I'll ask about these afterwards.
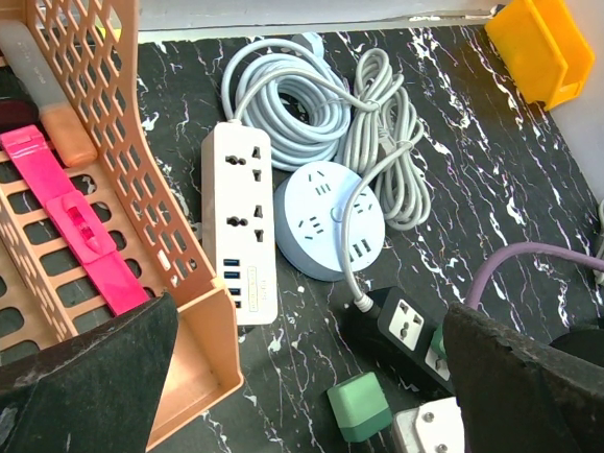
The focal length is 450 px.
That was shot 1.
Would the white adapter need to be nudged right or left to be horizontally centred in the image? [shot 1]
left
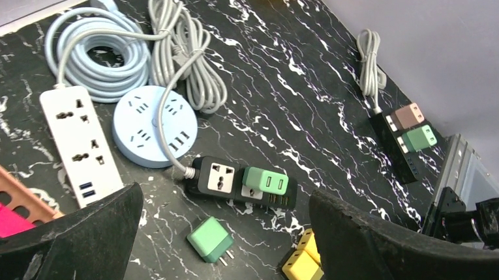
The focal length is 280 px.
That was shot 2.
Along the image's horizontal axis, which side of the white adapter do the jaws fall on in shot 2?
right
